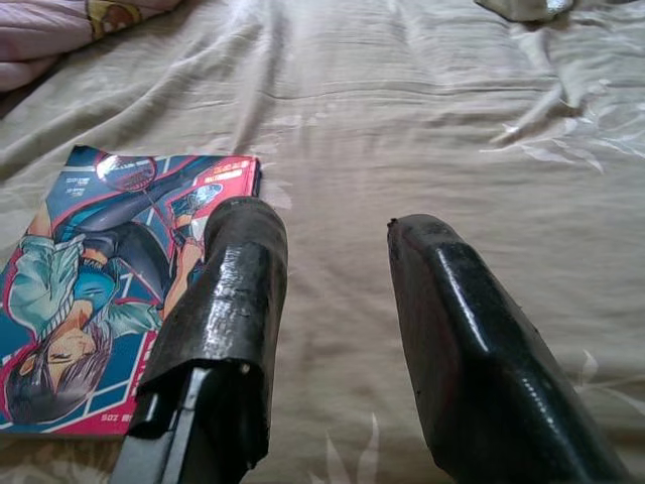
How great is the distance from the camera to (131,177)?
30.9cm

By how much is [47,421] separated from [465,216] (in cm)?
29.4

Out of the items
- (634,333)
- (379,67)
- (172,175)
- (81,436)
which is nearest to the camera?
(81,436)

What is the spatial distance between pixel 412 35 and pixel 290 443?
474 mm

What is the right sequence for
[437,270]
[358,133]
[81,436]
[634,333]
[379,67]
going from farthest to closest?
[379,67], [358,133], [634,333], [81,436], [437,270]

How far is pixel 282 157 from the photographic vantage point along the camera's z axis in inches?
13.50

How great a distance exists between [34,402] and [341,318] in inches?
6.69

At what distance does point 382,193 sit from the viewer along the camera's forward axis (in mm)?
324

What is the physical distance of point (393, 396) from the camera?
226 millimetres

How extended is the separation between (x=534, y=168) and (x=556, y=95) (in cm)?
13.6

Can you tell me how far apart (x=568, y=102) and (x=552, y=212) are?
0.177m

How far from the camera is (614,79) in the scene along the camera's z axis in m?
0.455

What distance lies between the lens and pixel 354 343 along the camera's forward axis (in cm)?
24.2

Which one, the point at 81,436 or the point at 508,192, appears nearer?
the point at 81,436

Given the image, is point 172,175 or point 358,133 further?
point 358,133

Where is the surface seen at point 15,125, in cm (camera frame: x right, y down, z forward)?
(-26.5, -9.8, 34.6)

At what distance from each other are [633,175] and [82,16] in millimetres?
550

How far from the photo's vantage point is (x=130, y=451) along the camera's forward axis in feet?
0.190

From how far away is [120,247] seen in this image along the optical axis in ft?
0.878

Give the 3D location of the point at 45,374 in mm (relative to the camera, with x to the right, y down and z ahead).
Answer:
(-148, 73, 215)

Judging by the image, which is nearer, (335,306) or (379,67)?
(335,306)

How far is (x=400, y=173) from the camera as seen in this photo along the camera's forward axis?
33.9 centimetres

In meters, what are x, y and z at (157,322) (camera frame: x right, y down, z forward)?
(-0.097, 0.050, 0.238)
